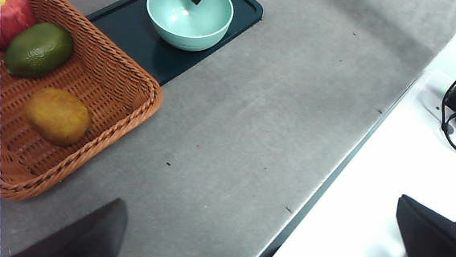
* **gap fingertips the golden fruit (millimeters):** 359
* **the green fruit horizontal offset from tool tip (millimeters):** left by 270
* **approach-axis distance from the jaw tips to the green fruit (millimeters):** 335
